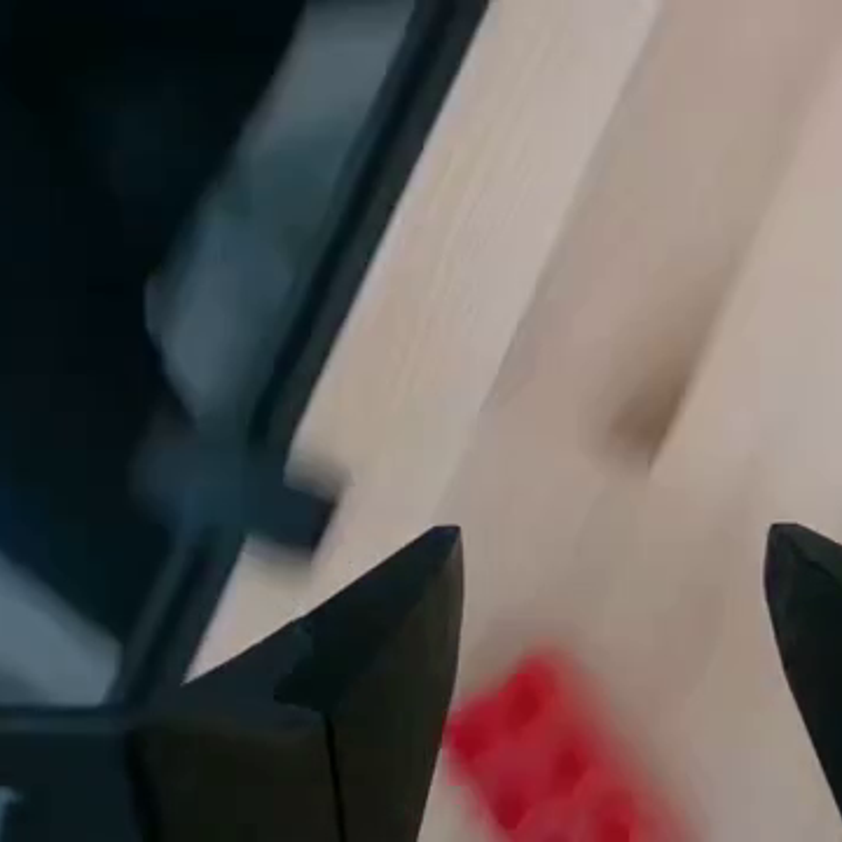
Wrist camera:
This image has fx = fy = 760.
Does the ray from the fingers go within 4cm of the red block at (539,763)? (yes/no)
No
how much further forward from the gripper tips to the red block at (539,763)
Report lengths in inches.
About 1.5in
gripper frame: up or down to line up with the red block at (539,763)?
Down
